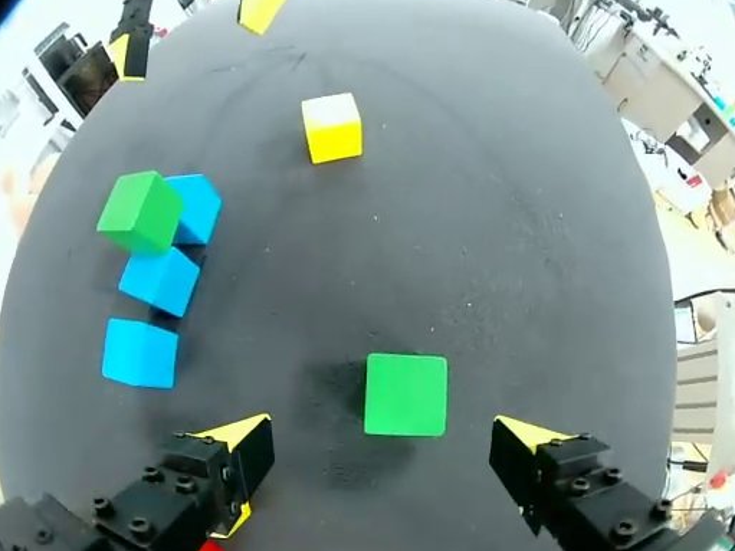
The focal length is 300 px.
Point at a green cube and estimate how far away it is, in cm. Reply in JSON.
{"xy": [406, 386], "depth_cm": 10.7}
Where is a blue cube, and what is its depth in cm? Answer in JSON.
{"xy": [141, 347], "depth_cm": 10.8}
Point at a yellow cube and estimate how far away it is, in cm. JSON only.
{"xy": [330, 117], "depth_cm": 14.0}
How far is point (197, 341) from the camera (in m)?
0.137
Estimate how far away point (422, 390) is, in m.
0.106
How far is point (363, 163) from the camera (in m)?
0.167
